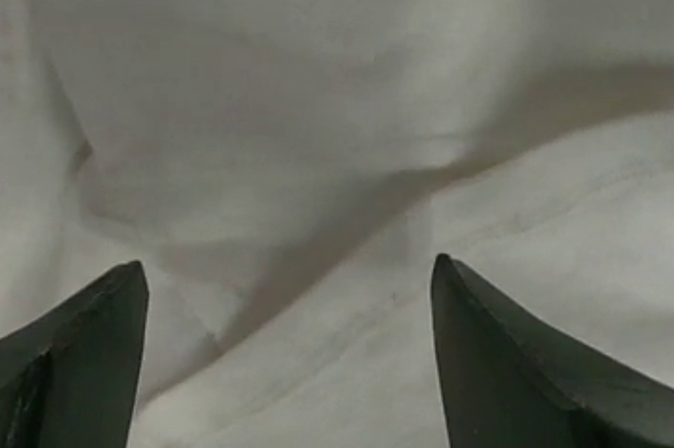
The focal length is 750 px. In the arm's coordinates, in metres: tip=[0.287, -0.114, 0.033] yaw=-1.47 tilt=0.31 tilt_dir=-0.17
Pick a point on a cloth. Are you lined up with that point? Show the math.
Cloth: pixel (279, 18)
Where the gripper would land: (277, 221)
Offset right in the image ~ 0.001 m
Offset up in the image ~ 0.048 m
Image right, in the arm's axes = (cos(yaw), sin(yaw)) = (cos(-1.47), sin(-1.47)) = (0.101, -0.995)
Image up, in the arm's axes = (-sin(yaw), cos(yaw)) = (0.995, 0.101)
Move = offset right * image right + offset up * image up = 0.001 * (0.101, -0.995) + 0.048 * (0.995, 0.101) = (0.048, 0.004) m
Target = tip + move = (0.287, -0.114) + (0.048, 0.004) = (0.335, -0.110) m
Length of the move = sqrt(0.048**2 + 0.004**2) = 0.048 m
Lined up (within 0.02 m)? 0.048 >= 0.02, so no
